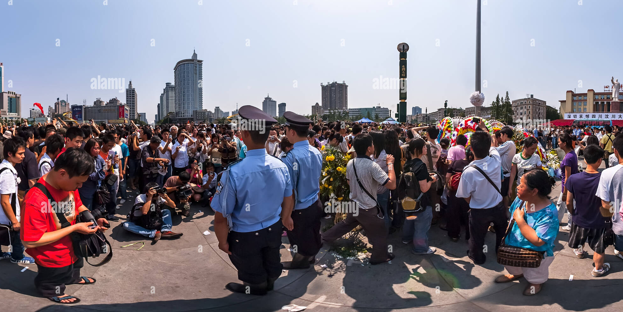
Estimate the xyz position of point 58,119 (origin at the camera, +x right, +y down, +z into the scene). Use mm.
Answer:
(-7081, -1009, 11099)

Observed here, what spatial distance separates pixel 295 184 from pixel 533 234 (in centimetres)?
249

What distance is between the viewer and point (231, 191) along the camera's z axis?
13.4 ft

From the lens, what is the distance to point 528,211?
504 centimetres

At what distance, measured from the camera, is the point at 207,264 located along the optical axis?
18.7ft

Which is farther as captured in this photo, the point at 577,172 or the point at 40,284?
the point at 577,172

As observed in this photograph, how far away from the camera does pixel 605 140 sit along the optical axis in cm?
1478

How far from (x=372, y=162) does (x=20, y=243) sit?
4.52 m

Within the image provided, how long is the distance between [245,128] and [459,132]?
20.9ft

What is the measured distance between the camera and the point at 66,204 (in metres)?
4.16

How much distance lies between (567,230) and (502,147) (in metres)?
1.49

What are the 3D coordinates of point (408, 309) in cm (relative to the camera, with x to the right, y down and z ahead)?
(94, 152, 462)

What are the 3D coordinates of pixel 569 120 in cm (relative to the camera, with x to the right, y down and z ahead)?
(3700, -550, 6889)

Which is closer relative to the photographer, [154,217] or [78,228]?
[78,228]

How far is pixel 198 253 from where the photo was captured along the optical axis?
6.12 meters

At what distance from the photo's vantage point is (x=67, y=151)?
3.83m

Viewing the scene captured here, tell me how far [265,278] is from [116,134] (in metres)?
6.77

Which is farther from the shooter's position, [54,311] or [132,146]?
[132,146]

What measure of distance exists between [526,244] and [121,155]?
7.58 meters

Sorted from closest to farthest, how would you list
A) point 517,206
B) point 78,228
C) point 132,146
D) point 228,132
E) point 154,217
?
point 78,228 → point 517,206 → point 154,217 → point 132,146 → point 228,132

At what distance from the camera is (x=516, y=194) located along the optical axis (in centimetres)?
753

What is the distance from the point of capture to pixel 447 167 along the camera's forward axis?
25.2 feet

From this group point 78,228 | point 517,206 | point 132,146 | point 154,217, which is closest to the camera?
point 78,228
